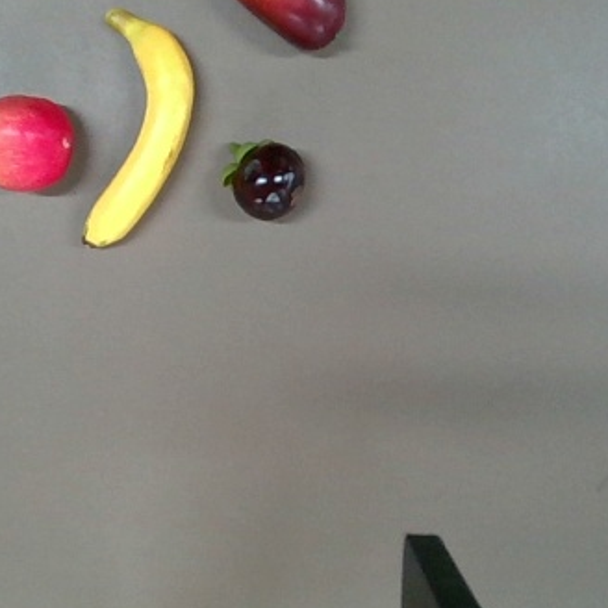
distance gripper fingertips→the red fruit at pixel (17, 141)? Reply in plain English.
Straight-line range from the fingertips to the red fruit at pixel (17, 141): 0.44 m.
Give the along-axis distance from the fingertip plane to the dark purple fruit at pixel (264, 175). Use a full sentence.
Along where the gripper points, the separation between its tips and the dark purple fruit at pixel (264, 175) is 0.40 m.
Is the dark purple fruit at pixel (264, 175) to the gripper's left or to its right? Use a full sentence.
In the photo, the dark purple fruit at pixel (264, 175) is found to the right of the gripper.
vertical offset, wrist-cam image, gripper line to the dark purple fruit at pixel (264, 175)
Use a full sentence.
The gripper's vertical error to the dark purple fruit at pixel (264, 175), expressed in its own frame, is 0.12 m up.
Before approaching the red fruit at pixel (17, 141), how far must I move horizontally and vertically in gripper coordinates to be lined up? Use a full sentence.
To center the red fruit at pixel (17, 141) on the tool axis, the gripper moves 0.15 m left and 0.15 m up.
